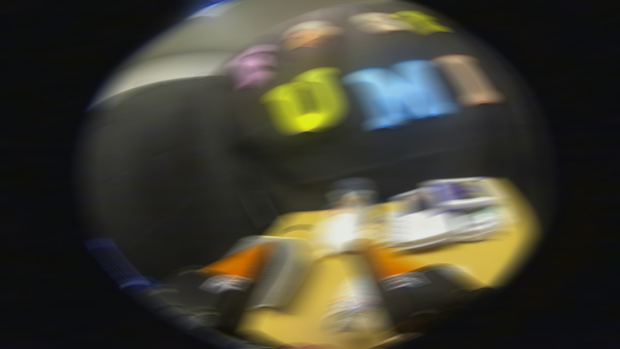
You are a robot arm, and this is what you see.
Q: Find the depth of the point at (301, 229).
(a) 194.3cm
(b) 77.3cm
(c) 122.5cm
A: (b)
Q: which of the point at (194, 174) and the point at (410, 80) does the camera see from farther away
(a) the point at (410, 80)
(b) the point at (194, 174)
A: (b)
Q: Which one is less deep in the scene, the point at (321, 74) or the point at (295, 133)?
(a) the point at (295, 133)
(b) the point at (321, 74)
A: (b)
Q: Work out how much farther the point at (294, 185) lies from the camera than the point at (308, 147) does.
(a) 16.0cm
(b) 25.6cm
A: (a)
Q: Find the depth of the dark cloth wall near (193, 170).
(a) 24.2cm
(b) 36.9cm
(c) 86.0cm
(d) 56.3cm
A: (c)
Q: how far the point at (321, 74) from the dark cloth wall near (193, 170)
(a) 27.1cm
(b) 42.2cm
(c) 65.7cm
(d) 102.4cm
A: (d)
